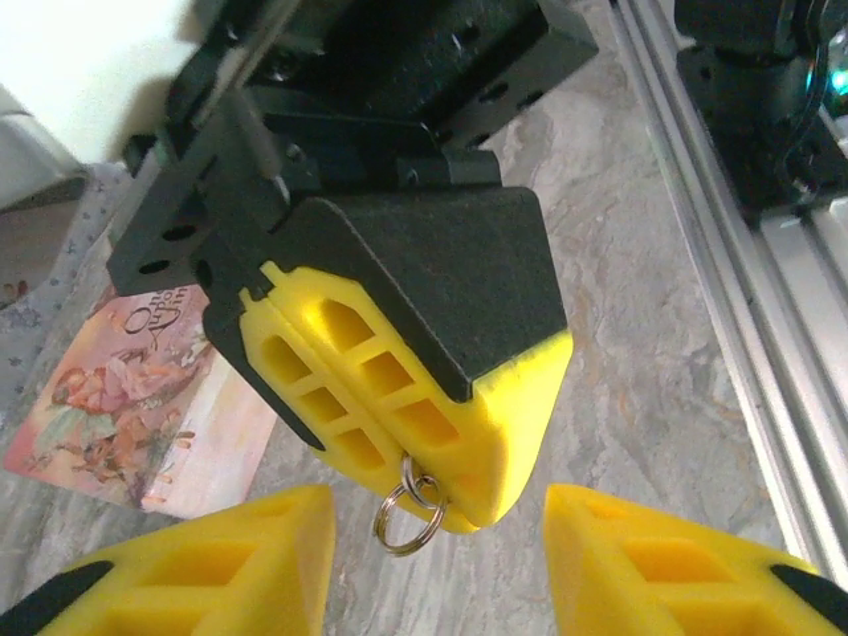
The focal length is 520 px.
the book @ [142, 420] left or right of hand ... Left
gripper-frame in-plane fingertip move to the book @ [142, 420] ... Left 206 mm, down 148 mm
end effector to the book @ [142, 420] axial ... 224 mm
